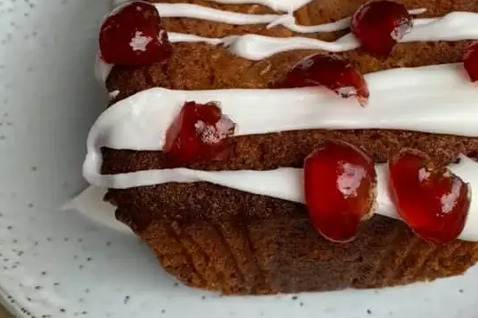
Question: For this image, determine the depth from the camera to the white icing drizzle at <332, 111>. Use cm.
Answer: 35.2 cm.

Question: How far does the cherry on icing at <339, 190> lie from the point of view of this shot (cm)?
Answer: 33.5 cm.

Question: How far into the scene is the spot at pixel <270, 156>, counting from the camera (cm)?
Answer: 35.0 cm.

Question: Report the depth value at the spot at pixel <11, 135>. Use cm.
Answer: 41.2 cm.

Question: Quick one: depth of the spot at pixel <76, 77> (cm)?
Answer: 43.5 cm.

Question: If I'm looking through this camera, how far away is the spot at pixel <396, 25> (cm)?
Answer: 37.2 cm.

